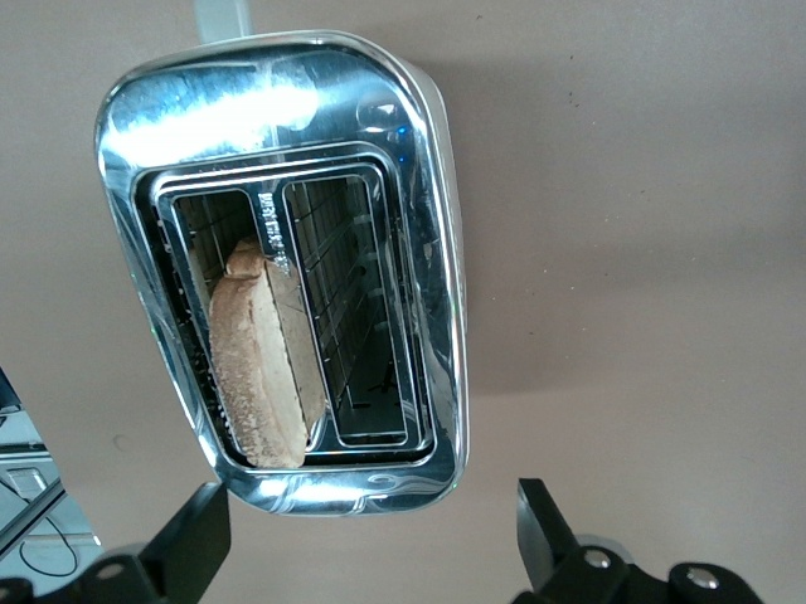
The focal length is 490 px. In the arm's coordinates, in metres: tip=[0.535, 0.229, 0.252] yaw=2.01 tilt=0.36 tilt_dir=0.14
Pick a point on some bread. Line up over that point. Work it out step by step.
Bread: pixel (261, 342)
Where the gripper would land: (403, 368)
Gap right in the image: about -0.055 m
Gap up in the image: about 0.028 m
Image right, in the arm's axes = (cos(yaw), sin(yaw)) = (cos(2.01), sin(2.01)) = (-0.425, 0.905)
Image up, in the arm's axes = (-sin(yaw), cos(yaw)) = (-0.905, -0.425)
Move = gap right * image right + gap up * image up = -0.055 * (-0.425, 0.905) + 0.028 * (-0.905, -0.425) = (-0.002, -0.062) m
New position = tip + move = (0.535, 0.229) + (-0.002, -0.062) = (0.533, 0.167) m
Distance to move = sqrt((-0.002)^2 + (-0.062)^2) = 0.062 m
Already lined up (within 0.02 m)? 0.062 >= 0.02, so no
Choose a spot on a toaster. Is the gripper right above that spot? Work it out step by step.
Toaster: pixel (290, 150)
Where the gripper would land: (403, 368)
Gap right in the image: about -0.044 m
Gap up in the image: about 0.101 m
Image right, in the arm's axes = (cos(yaw), sin(yaw)) = (cos(2.01), sin(2.01)) = (-0.425, 0.905)
Image up, in the arm's axes = (-sin(yaw), cos(yaw)) = (-0.905, -0.425)
Move = gap right * image right + gap up * image up = -0.044 * (-0.425, 0.905) + 0.101 * (-0.905, -0.425) = (-0.073, -0.083) m
New position = tip + move = (0.535, 0.229) + (-0.073, -0.083) = (0.462, 0.146) m
Distance to move = sqrt((-0.073)^2 + (-0.083)^2) = 0.111 m
Lined up (within 0.02 m)? 0.111 >= 0.02, so no
